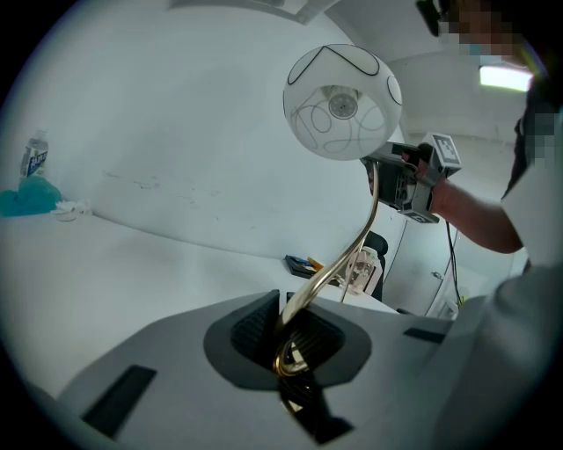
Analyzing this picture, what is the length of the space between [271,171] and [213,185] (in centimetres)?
20.1

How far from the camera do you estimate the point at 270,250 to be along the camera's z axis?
52.4 cm

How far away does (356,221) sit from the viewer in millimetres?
832

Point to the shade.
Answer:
[342, 102]

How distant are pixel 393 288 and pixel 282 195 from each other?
2.427 metres

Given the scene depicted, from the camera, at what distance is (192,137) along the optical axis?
0.294m

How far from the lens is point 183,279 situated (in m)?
0.205

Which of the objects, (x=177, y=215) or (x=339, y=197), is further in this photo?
(x=339, y=197)

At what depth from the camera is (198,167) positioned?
1.075ft

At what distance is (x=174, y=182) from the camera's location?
0.302m

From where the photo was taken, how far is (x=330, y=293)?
0.382 meters

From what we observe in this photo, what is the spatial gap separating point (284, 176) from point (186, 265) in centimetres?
42.2

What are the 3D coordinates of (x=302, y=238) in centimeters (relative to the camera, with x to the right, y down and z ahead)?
(9.1, 6.1, 60.2)

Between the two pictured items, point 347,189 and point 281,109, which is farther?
point 347,189

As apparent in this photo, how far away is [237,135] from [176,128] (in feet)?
0.606

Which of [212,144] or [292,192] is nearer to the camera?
[212,144]

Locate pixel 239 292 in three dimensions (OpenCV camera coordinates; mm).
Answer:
(-86, 135, 245)

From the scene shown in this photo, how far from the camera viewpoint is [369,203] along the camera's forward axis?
0.881 meters
